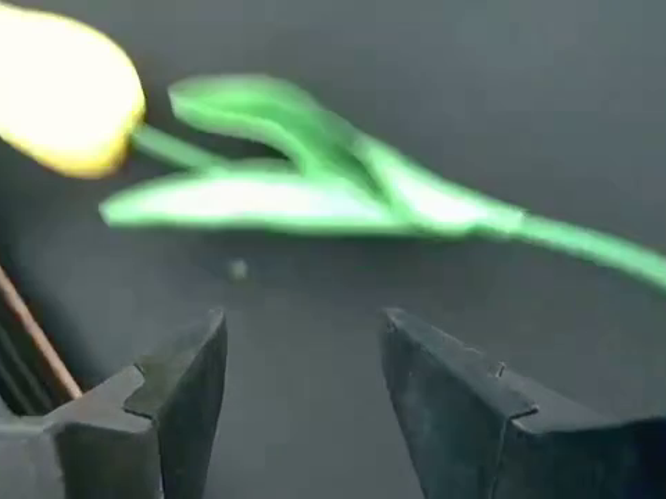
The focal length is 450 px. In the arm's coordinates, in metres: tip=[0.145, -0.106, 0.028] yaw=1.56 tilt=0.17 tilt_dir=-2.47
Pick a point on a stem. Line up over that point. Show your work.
Stem: pixel (580, 241)
Going straight down, the gripper lands at: (312, 283)
Gap right in the picture ≈ 0.083 m
Gap up in the picture ≈ 0.016 m
Picture right, in the arm's axes = (cos(yaw), sin(yaw)) = (cos(1.56), sin(1.56)) = (0.011, 1.000)
Picture up, in the arm's axes = (-sin(yaw), cos(yaw)) = (-1.000, 0.011)
Move = gap right · picture right + gap up · picture up = 0.083 · (0.011, 1.000) + 0.016 · (-1.000, 0.011) = (-0.015, 0.083) m
Goal = tip + move = (0.145, -0.106) + (-0.015, 0.083) = (0.130, -0.023) m
Distance to move = √((-0.015)² + 0.083²) = 0.084 m
Lined up already (within 0.02 m)? 0.084 ≥ 0.02, so no
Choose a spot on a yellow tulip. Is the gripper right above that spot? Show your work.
Yellow tulip: pixel (47, 76)
Going straight down, the gripper lands at: (312, 283)
Gap right in the picture ≈ -0.071 m
Gap up in the picture ≈ 0.063 m
Picture right, in the arm's axes = (cos(yaw), sin(yaw)) = (cos(1.56), sin(1.56)) = (0.011, 1.000)
Picture up, in the arm's axes = (-sin(yaw), cos(yaw)) = (-1.000, 0.011)
Move = gap right · picture right + gap up · picture up = -0.071 · (0.011, 1.000) + 0.063 · (-1.000, 0.011) = (-0.064, -0.070) m
Goal = tip + move = (0.145, -0.106) + (-0.064, -0.070) = (0.081, -0.176) m
Distance to move = √((-0.064)² + (-0.070)²) = 0.095 m
Lined up (within 0.02 m)? 0.095 ≥ 0.02, so no
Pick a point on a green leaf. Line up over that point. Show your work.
Green leaf: pixel (242, 200)
Going straight down, the gripper lands at: (312, 283)
Gap right in the picture ≈ -0.021 m
Gap up in the picture ≈ 0.029 m
Picture right, in the arm's axes = (cos(yaw), sin(yaw)) = (cos(1.56), sin(1.56)) = (0.011, 1.000)
Picture up, in the arm's axes = (-sin(yaw), cos(yaw)) = (-1.000, 0.011)
Move = gap right · picture right + gap up · picture up = -0.021 · (0.011, 1.000) + 0.029 · (-1.000, 0.011) = (-0.029, -0.021) m
Goal = tip + move = (0.145, -0.106) + (-0.029, -0.021) = (0.116, -0.127) m
Distance to move = √((-0.029)² + (-0.021)²) = 0.036 m
Lined up already (within 0.02 m)? 0.036 ≥ 0.02, so no
